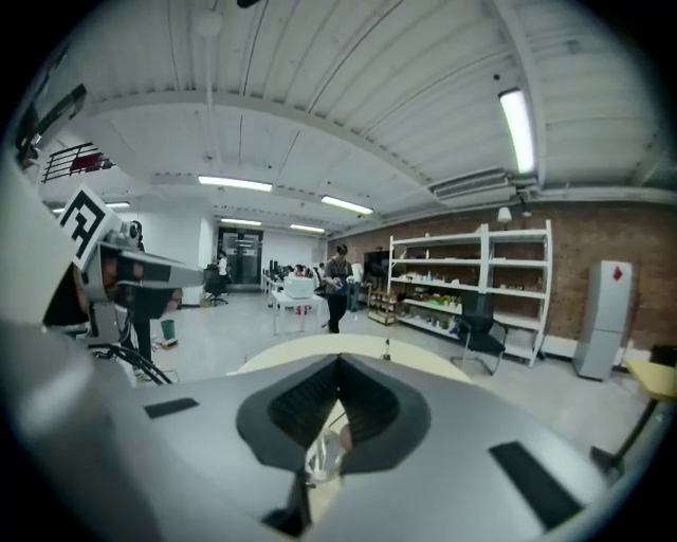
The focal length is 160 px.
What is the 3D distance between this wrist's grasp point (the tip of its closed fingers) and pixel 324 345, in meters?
0.834

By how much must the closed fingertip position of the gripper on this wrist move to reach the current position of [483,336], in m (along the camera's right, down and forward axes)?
(1.803, 0.731, 1.419)

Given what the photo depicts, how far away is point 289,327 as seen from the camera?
112.12 inches

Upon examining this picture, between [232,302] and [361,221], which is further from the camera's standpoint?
[361,221]

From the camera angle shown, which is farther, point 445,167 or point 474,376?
point 445,167

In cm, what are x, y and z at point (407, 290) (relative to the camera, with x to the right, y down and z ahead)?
(158.9, 40.3, 360.5)

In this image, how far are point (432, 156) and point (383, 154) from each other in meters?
0.718

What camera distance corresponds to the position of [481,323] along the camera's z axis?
61.87 inches

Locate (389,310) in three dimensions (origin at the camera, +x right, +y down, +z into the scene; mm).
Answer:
(1123, 850, 3514)

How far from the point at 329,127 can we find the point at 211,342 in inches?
128.46

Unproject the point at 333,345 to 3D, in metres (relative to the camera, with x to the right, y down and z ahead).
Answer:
(-0.040, 0.415, 0.873)

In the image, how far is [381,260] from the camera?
408.6 cm

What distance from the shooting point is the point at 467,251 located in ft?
8.400

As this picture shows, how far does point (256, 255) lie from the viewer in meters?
5.428

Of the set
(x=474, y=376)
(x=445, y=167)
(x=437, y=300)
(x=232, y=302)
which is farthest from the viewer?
(x=232, y=302)

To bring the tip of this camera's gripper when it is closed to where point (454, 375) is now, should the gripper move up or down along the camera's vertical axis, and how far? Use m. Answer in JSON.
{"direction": "down", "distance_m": 0.405}

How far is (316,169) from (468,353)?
3774 millimetres

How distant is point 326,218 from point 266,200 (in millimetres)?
2072

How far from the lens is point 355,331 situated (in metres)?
2.834

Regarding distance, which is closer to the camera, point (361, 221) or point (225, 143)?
point (225, 143)

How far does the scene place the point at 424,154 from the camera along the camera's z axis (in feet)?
5.868

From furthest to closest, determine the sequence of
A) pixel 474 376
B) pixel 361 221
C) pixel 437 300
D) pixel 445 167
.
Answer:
pixel 361 221
pixel 437 300
pixel 445 167
pixel 474 376

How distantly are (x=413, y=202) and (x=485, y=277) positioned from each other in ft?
7.753

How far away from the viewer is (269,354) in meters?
0.706

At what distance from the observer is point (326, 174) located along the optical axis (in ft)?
8.435

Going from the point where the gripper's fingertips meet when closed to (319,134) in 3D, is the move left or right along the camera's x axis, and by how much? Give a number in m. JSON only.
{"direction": "left", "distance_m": 0.226}

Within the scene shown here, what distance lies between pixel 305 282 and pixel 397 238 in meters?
3.075
